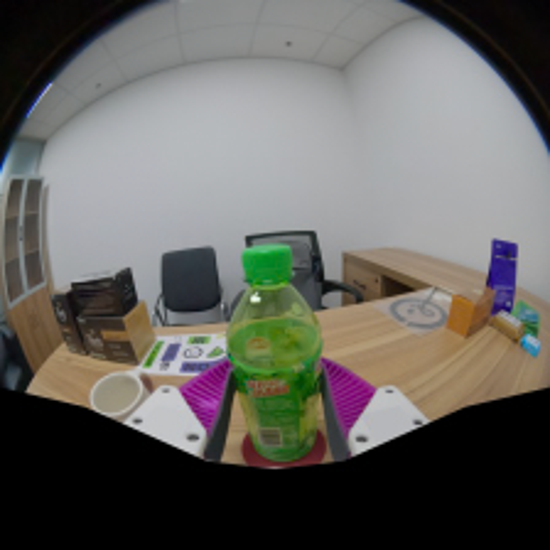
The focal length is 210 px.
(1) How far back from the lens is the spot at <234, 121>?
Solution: 1.31 m
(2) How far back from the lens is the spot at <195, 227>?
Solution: 1.46 m
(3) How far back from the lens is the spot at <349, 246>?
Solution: 1.70 m
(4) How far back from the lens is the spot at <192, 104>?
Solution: 1.20 m
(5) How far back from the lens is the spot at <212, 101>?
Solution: 1.23 m
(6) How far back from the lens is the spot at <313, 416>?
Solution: 0.13 m
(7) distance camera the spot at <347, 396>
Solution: 0.09 m
